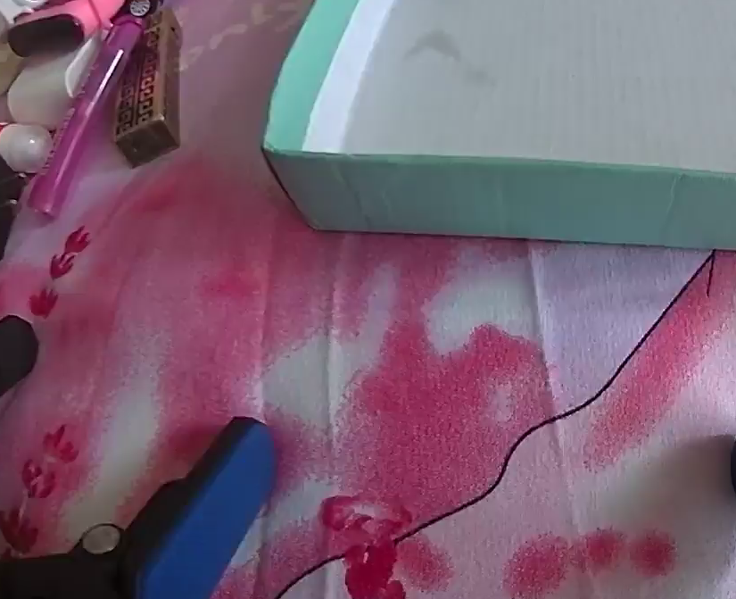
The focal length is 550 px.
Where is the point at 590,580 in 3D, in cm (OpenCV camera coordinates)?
(3.8, 5.3, 8.6)

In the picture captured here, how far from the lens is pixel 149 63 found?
18.2cm

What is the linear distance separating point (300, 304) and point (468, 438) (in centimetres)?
5.0

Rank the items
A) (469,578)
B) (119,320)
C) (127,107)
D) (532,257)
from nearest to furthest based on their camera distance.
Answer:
(469,578), (532,257), (119,320), (127,107)

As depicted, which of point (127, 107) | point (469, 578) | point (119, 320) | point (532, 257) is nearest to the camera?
point (469, 578)

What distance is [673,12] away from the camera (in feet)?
0.469

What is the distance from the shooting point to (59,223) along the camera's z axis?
0.563 ft

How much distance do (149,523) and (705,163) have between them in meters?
0.146

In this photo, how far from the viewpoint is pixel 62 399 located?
5.27 inches

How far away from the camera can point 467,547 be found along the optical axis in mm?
96

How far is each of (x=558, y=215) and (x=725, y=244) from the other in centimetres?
4.0

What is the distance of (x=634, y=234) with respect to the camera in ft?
0.356

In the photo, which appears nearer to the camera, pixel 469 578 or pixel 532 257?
pixel 469 578

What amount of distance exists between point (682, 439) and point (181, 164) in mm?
159

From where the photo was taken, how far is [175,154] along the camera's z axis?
0.557 feet

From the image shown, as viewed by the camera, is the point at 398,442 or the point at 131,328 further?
the point at 131,328

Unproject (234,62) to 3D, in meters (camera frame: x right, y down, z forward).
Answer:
(-0.053, -0.085, 0.187)

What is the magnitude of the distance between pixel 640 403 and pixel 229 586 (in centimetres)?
9.4

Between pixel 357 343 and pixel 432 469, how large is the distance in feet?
0.107

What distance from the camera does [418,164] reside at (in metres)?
0.105

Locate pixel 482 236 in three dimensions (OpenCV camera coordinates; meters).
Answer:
(0.026, -0.014, 0.121)

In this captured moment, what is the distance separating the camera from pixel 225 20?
205 mm

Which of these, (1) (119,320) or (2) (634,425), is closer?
(2) (634,425)
